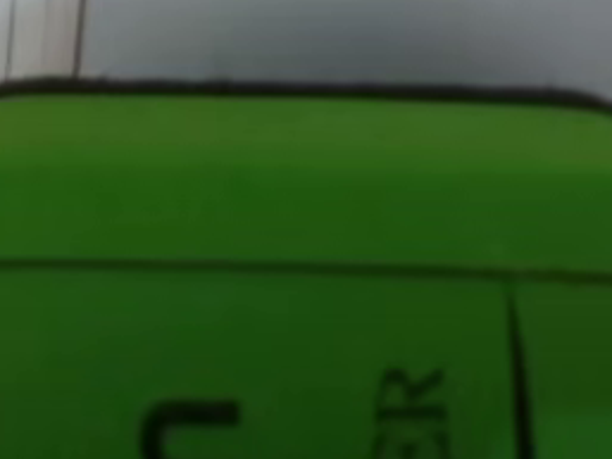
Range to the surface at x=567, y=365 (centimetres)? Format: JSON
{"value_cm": 9.0}
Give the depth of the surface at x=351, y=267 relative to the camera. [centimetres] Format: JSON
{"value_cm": 8.7}
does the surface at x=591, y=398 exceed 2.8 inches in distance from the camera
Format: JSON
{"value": true}
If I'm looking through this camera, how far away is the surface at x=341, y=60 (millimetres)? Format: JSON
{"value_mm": 140}
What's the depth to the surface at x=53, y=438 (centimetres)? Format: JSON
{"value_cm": 8.9}
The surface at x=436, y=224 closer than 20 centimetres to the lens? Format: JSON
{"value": true}
